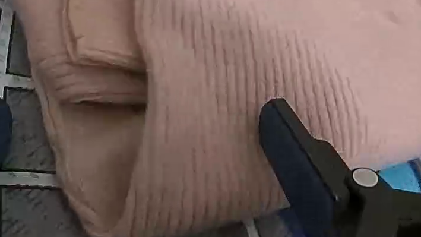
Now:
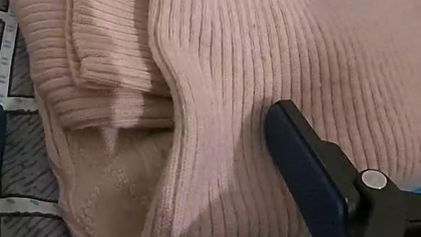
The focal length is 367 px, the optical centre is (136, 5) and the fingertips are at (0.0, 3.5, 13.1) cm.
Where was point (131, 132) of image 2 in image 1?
[120, 107]
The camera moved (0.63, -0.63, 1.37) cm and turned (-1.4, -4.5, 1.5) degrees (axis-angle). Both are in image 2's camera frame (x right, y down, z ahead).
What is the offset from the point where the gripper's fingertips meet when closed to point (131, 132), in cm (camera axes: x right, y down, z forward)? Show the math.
Match in image 1: (120, 107)
Lens distortion: small
Corrected for the turn = (120, 107) rotated by (1.4, 4.5, -1.5) degrees = (151, 97)
Parallax in y = 97 - 132 = -35 px
Pixels from centre = 97 - 5 = 92 px
Depth = (focal length × move down - pixels from centre × move ahead) / parallax = (367 × (-0.63) - 92 × 1.37) / (-35) = (-231.21 - 126.04) / (-35) = -357.25 / (-35) = 10.2 cm
Right of the camera ≈ -0.1 cm
Down from the camera ≈ 3.7 cm
From the fingertips = (right, down, depth) - fingertips = (-0.1, 3.7, 10.2) - (0.0, 3.5, 13.1) = (-0.1, 0.2, -2.9) cm
Between the fingers? maybe
